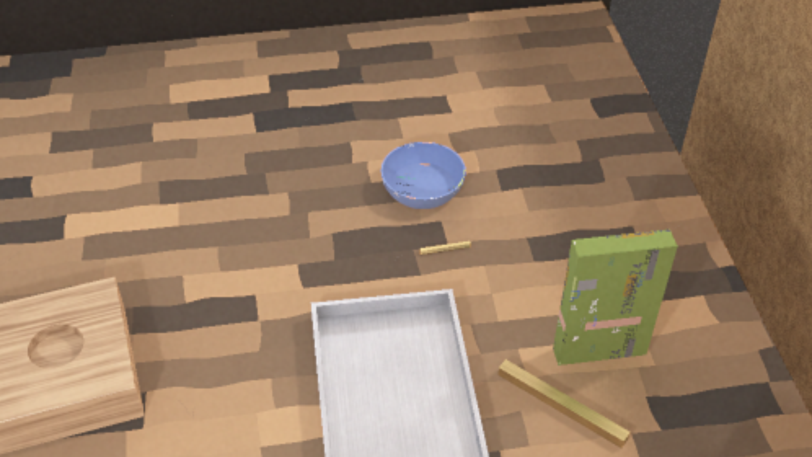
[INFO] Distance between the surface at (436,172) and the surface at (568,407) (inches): 11.5
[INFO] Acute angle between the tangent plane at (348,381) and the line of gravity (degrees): 90
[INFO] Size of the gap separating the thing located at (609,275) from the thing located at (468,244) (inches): 5.1
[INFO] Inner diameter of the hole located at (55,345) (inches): 1.7
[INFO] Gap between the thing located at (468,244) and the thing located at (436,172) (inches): 1.7
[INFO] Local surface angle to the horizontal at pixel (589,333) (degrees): 90
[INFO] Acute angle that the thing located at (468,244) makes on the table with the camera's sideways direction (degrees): 12
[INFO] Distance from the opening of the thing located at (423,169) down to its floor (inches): 0.8
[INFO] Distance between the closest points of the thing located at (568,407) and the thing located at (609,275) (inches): 1.1
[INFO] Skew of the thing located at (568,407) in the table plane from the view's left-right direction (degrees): 37
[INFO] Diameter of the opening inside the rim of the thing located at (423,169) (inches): 3.0
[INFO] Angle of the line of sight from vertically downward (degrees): 44
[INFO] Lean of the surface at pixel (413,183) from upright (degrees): 90
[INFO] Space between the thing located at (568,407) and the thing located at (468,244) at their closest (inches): 5.2
